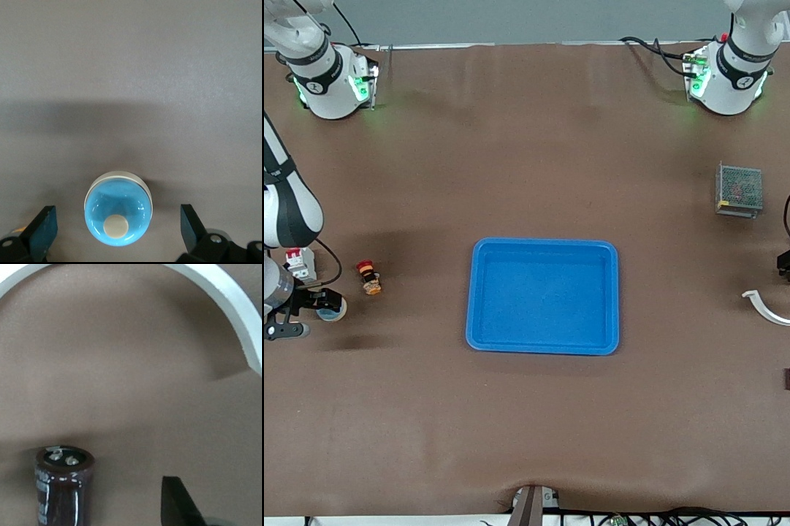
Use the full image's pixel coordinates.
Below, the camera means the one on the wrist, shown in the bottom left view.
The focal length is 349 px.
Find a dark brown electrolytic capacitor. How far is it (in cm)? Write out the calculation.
Location: (61, 507)
Edges: (38, 509), (90, 511)
Apparent size = sqrt((90 - 38)**2 + (511 - 509)**2) = 52 px
True size ~ 2.5 cm
Distance = focal length * true size / apparent size = 349 * 2.5 / 52 = 16.8 cm
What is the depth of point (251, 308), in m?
0.15
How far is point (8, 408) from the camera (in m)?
0.18
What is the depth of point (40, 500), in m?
0.17
